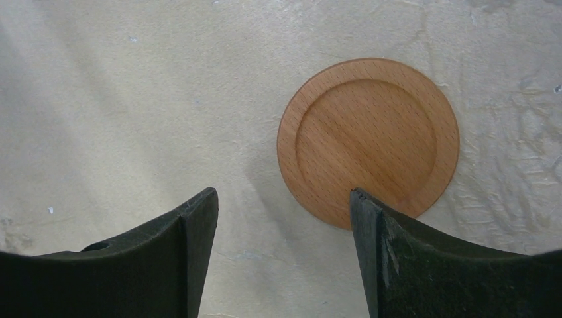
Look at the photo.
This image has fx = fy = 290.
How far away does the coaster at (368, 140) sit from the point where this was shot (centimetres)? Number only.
14.5
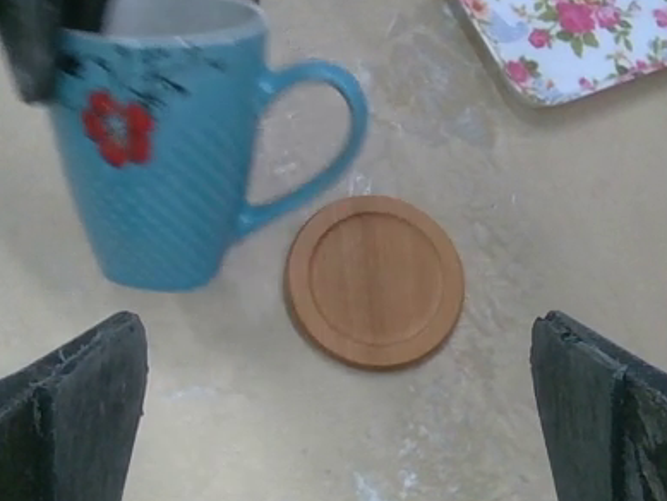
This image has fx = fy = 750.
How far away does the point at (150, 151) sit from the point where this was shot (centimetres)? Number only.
25.0
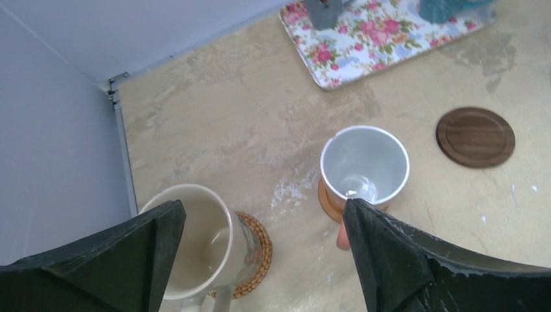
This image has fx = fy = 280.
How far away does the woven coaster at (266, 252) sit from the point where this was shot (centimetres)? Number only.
34.6
